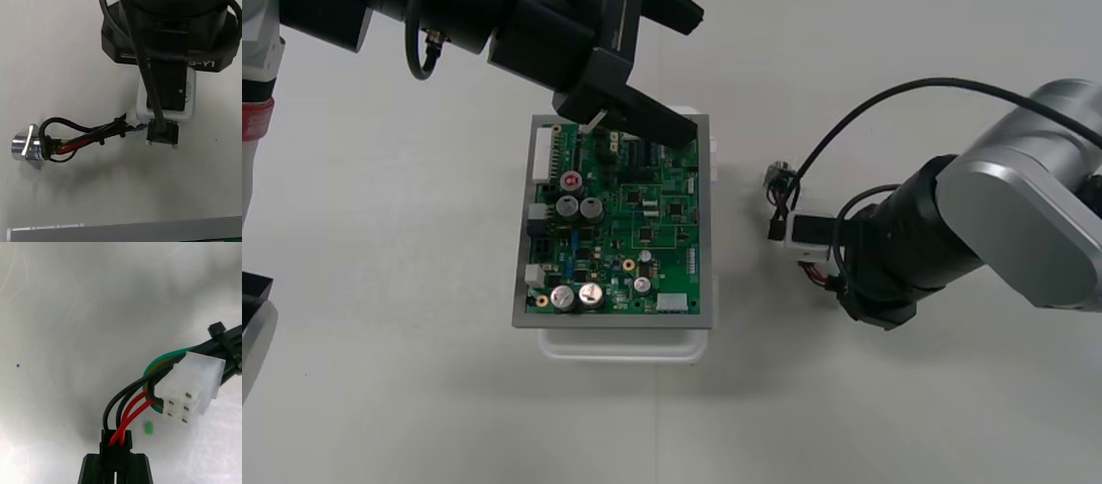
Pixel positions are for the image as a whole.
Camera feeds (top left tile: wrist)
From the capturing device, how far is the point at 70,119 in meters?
0.411

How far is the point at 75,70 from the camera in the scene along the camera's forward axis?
1.408 ft

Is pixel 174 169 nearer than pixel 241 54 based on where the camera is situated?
Yes

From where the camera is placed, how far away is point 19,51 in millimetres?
427

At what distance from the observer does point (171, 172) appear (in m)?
0.400

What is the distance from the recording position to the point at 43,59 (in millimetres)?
428

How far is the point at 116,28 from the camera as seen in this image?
33.1cm

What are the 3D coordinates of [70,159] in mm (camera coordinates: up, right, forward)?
(-36, -48, 396)

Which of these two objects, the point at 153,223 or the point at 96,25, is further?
the point at 96,25

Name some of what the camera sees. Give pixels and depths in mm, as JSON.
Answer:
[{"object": "round metal socket", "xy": [27, 144], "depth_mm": 386}, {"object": "harness", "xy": [81, 136], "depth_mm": 378}]

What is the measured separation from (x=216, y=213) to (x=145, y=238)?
0.195 metres

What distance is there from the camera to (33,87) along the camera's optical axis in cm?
41.8

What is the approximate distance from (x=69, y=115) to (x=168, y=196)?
0.410ft

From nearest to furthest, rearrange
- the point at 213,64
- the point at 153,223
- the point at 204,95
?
1. the point at 153,223
2. the point at 213,64
3. the point at 204,95

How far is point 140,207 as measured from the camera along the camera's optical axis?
1.260 ft

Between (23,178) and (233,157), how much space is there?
20.5 cm

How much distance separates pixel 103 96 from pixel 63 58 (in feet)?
0.201

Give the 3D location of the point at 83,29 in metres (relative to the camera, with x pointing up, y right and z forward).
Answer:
(0.104, -0.043, 0.444)
